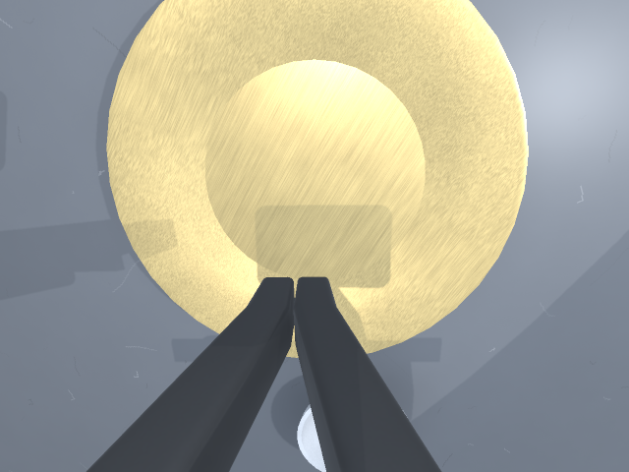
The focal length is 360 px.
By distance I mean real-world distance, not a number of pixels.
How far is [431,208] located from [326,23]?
0.12 meters

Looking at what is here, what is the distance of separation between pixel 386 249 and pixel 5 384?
1.044 feet

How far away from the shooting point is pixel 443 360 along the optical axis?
26.3cm

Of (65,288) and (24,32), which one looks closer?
(24,32)

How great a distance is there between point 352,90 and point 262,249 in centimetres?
11.0

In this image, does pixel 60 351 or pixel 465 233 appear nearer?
pixel 465 233

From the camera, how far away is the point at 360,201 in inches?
8.77

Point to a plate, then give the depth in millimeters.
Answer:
(318, 155), 215 millimeters

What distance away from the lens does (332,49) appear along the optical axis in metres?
0.19

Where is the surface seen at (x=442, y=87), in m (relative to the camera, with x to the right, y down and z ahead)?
(0.068, -0.079, 0.193)

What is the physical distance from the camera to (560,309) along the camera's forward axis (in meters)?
0.24

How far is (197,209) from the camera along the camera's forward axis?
0.23 meters

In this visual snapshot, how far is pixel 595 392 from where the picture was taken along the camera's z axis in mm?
266

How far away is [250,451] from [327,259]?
18.7cm

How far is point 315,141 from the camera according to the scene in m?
0.21

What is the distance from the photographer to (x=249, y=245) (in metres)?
0.24

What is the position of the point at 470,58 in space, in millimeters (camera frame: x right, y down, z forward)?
(78, -89, 182)

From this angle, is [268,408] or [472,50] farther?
[268,408]
